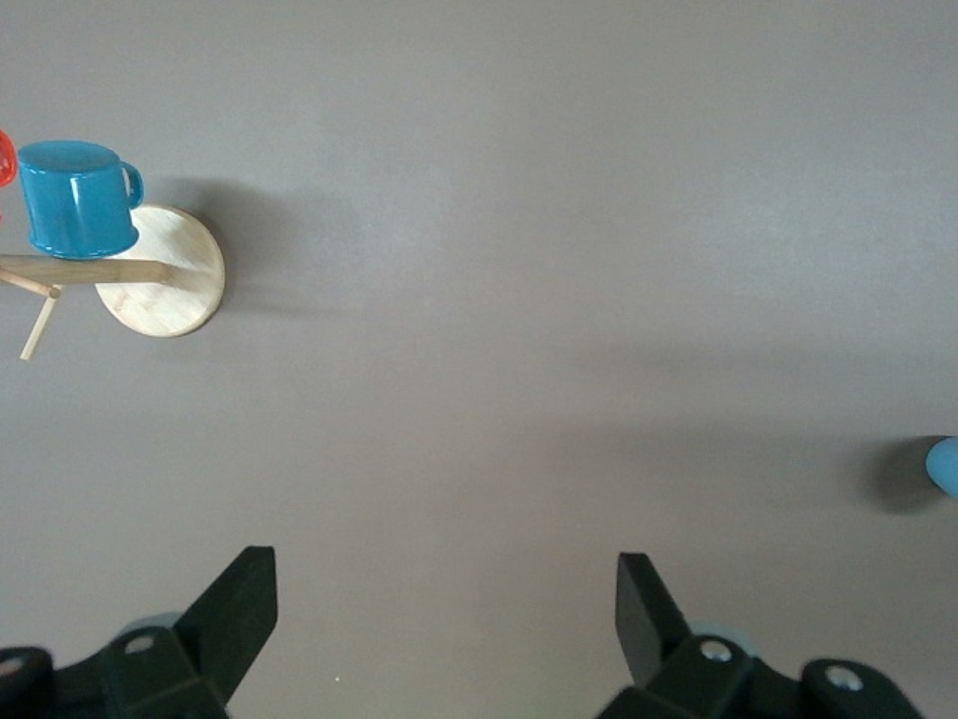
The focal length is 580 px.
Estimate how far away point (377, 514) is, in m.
0.624
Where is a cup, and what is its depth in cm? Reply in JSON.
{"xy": [81, 190], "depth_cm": 42.5}
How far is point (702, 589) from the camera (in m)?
0.628
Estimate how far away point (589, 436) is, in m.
0.605
